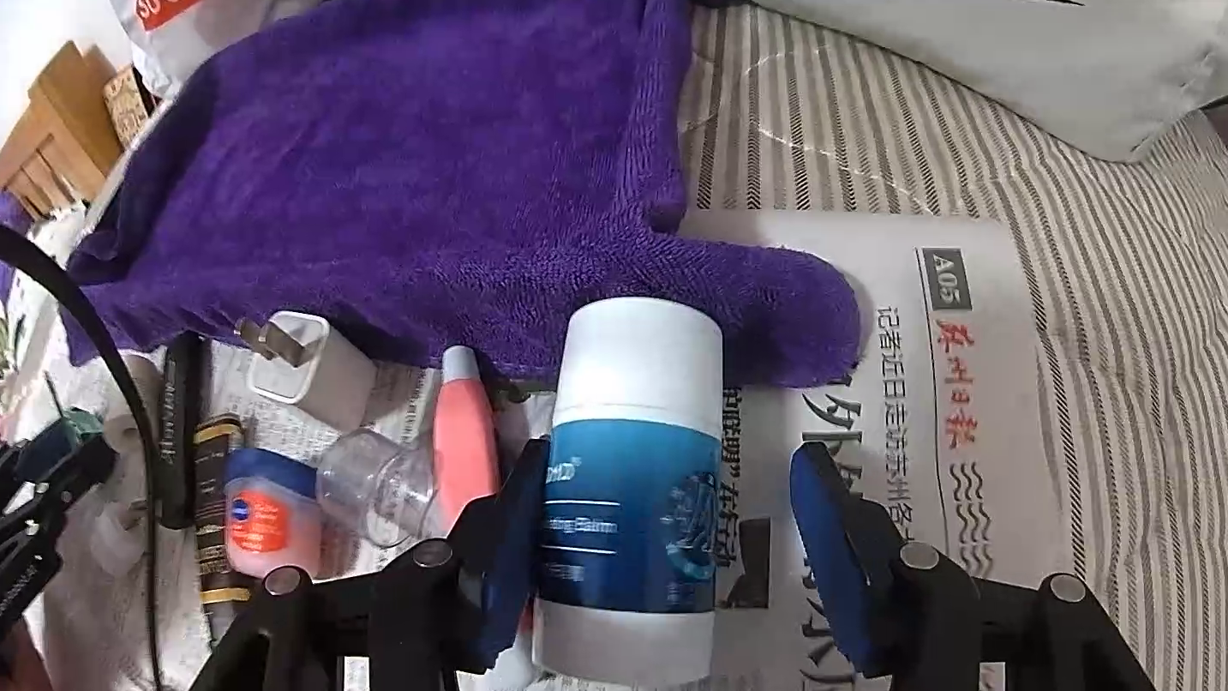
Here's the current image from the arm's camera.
**Which is closer: the striped sheet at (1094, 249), the bottle?
A) the striped sheet B) the bottle**
B

**Before I do anything, I need to know how wide the bottle is.
A) 1 cm B) 3 cm C) 2 cm**
B

**From this vantage point, how far off is the pink tube?
A) 6 cm B) 12 cm**
B

**In terms of distance to the camera, which is greater: the towel or the small jar?
A) the small jar B) the towel**
B

